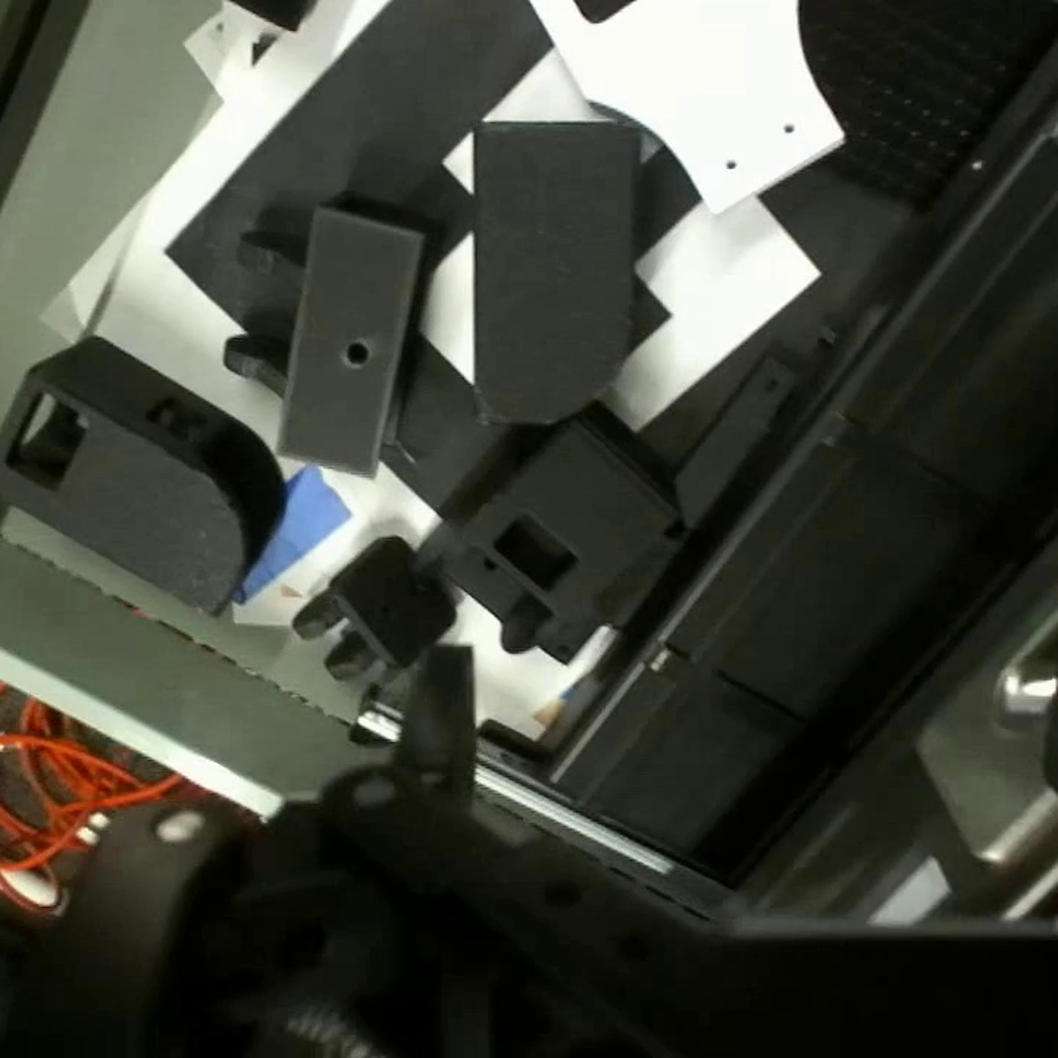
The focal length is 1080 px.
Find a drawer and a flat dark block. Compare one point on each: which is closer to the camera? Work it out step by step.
Drawer: pixel (30, 617), depth ≈ 35.1 cm
Flat dark block: pixel (346, 316), depth ≈ 30.8 cm
Depths: 30.8 < 35.1
Closer: flat dark block
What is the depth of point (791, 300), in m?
0.340
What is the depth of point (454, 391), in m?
0.352
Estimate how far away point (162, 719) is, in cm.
34.8
